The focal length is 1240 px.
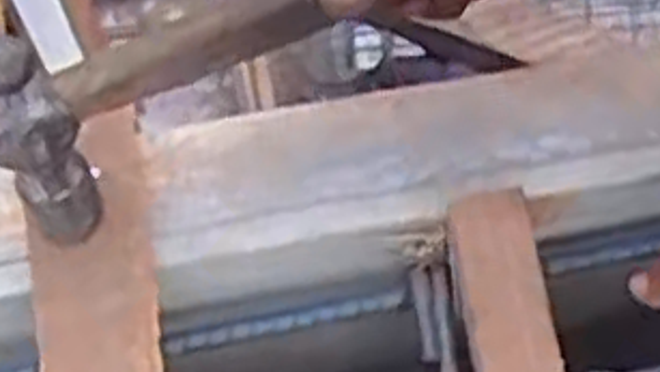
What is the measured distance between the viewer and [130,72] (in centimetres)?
49.9

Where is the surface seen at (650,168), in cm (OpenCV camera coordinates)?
(14.5, -0.8, 56.2)

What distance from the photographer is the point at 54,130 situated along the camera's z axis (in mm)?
486

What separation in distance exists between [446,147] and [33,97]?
0.192m

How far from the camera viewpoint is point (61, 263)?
0.528 meters

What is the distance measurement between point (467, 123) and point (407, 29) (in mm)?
54

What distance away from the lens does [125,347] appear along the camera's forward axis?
1.685 ft

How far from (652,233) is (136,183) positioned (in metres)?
0.235

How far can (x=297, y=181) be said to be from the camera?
0.570 metres

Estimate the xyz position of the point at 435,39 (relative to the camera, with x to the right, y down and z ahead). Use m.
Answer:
(0.048, -0.067, 0.570)

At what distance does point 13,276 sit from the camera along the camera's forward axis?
0.550 m

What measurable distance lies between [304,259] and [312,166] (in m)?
0.044

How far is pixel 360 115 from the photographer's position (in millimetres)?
585

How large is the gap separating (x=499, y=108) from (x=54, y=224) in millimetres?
209

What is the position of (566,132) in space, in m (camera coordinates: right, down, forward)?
(0.108, -0.025, 0.565)

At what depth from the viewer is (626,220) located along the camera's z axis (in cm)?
56.1

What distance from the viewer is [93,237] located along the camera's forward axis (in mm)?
533

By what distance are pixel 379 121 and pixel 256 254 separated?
0.292ft
